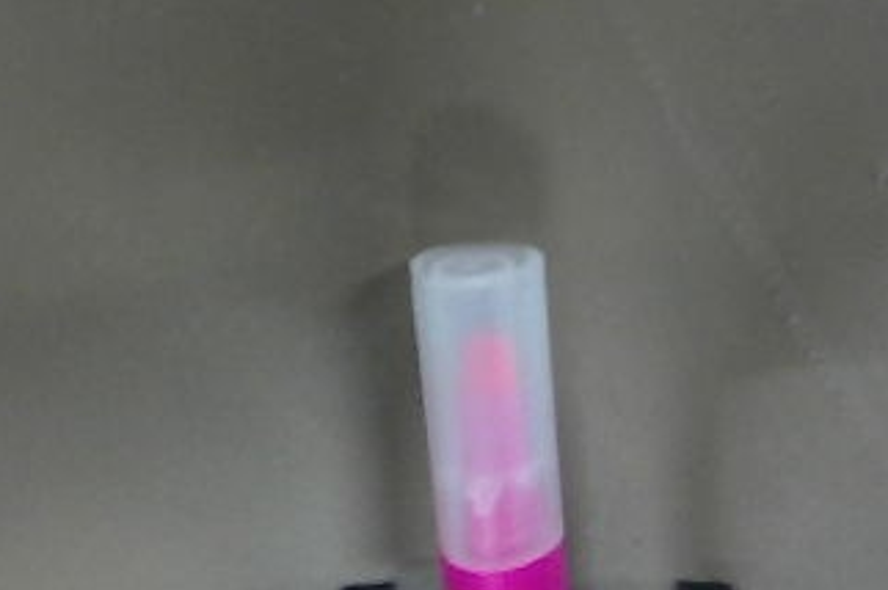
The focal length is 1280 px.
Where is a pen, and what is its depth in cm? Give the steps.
Pixel: (478, 293)
Edges: (441, 557), (562, 547)
Span in pixels = √((562 − 441)² + (557 − 547)²) = 121 px
Real span ≈ 1.4 cm
Distance from the camera = focal length × real span ÷ span in pixels = 1280 × 1.4 ÷ 121 = 14.8 cm
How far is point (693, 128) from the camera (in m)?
0.15
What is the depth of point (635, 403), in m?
0.16
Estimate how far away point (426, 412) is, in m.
0.15
